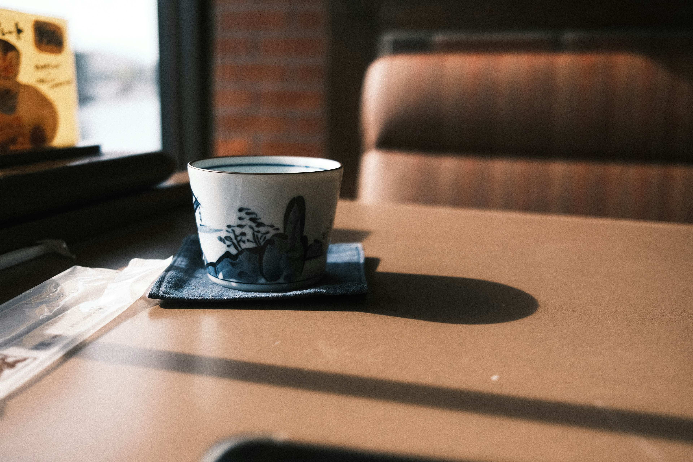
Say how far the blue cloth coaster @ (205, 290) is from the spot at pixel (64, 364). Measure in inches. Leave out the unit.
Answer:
3.4
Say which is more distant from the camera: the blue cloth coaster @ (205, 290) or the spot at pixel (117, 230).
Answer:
spot at pixel (117, 230)
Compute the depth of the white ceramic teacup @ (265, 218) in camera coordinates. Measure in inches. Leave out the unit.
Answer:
14.8
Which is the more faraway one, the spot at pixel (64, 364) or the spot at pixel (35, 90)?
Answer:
spot at pixel (35, 90)
